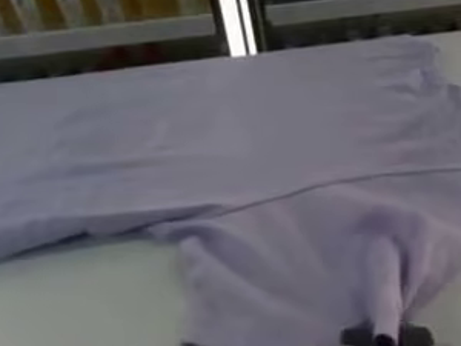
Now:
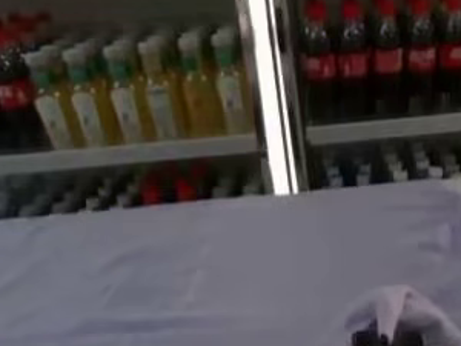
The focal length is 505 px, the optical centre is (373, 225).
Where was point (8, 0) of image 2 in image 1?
out of view
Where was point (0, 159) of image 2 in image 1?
out of view
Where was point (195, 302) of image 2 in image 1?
[160, 149]
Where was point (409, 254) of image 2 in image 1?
[380, 100]
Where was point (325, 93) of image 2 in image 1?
out of view
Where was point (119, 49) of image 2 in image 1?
out of view
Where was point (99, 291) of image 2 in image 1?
[55, 145]
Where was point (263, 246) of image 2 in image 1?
[227, 100]
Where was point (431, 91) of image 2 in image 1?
out of view
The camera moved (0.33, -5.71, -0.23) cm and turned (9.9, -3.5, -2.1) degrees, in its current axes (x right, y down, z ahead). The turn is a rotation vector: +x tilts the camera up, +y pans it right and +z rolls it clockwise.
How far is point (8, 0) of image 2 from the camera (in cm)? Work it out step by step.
Same point in image 1: out of view, so can't triangulate
Estimated depth ≈ 121.3 cm
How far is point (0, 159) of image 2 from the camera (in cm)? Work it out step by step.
Same point in image 1: out of view, so can't triangulate
Estimated depth ≈ 102.9 cm
